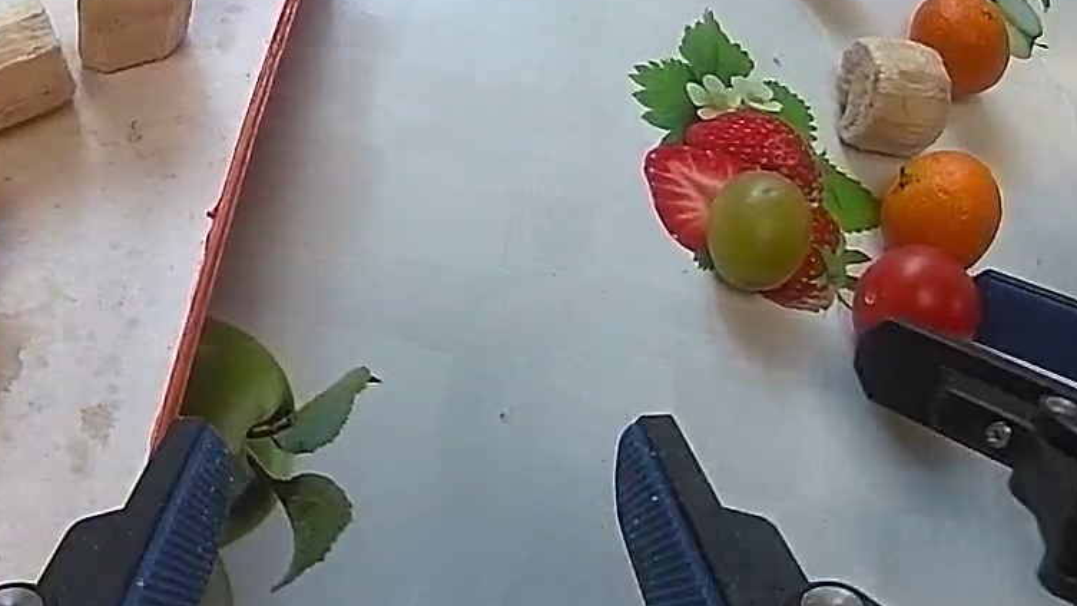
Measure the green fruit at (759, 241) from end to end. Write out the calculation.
Actual size ≈ 2.7 cm
Endpoints: (759, 171), (759, 290)
Size in the image = 290 − 171 = 119 px
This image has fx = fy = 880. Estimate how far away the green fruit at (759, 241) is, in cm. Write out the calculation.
Depth = focal length × actual size ÷ size in the image = 880 × 2.7 ÷ 119 = 20.0 cm
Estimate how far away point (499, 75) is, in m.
0.23
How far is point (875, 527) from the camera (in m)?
0.17
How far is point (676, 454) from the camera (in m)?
0.10
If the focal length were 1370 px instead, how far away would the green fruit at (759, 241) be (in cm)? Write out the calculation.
Depth = focal length × actual size ÷ size in the image = 1370 × 2.7 ÷ 119 = 31.1 cm
